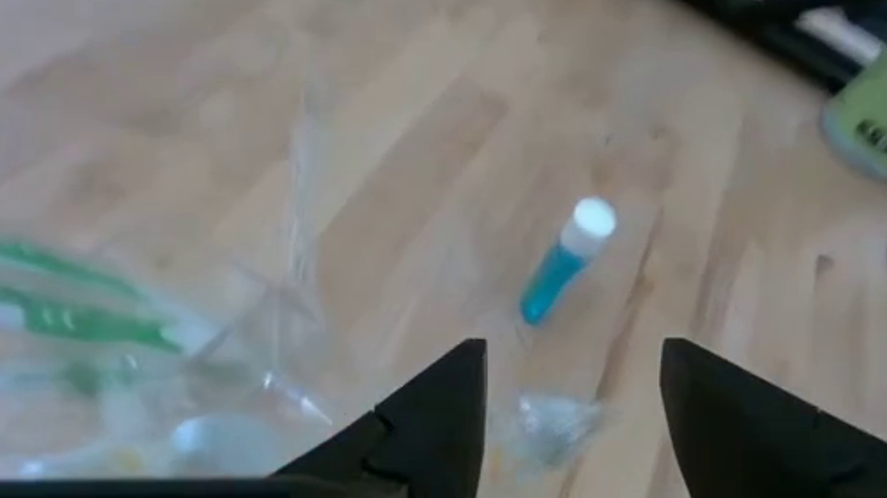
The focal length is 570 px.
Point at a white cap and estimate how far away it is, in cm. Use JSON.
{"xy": [592, 225], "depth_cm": 29.0}
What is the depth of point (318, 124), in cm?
37.9
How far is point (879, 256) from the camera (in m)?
0.508
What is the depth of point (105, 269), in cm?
28.7
